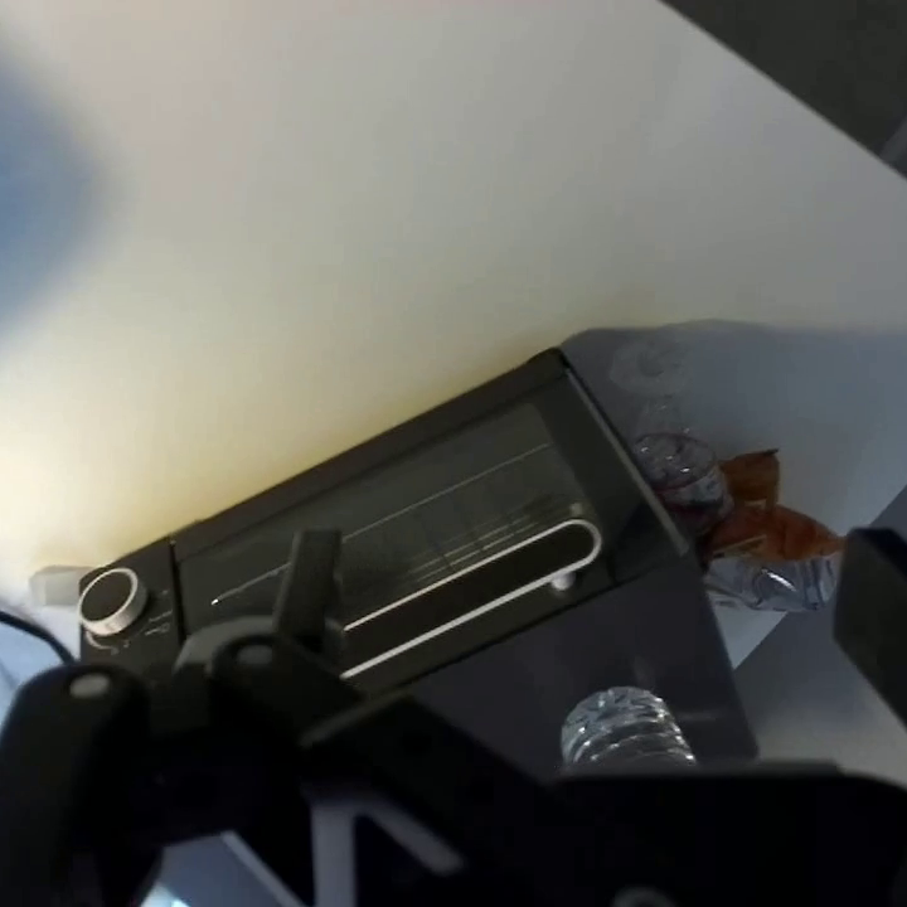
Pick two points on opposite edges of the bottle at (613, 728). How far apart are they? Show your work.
Real span ≈ 6.7 cm
Endpoints: (563, 730), (680, 726)
Span in pixels = √((680 - 563)² + (730 - 726)²) = 117 px
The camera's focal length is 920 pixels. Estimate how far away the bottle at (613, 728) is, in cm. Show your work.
Distance = focal length × real span / span in pixels = 920 × 6.7 / 117 = 52.7 cm
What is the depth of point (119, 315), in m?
0.543
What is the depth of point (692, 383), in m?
0.661
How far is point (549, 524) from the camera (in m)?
0.508
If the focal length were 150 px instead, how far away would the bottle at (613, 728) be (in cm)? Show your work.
Distance = focal length × real span / span in pixels = 150 × 6.7 / 117 = 8.6 cm
